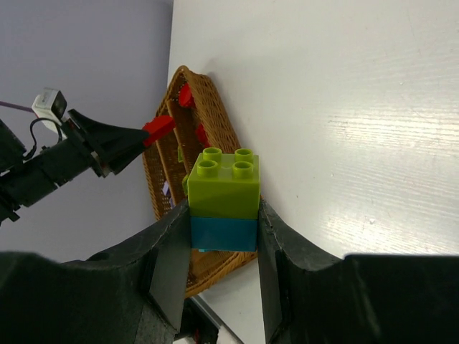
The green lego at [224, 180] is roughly 3.1 cm across.
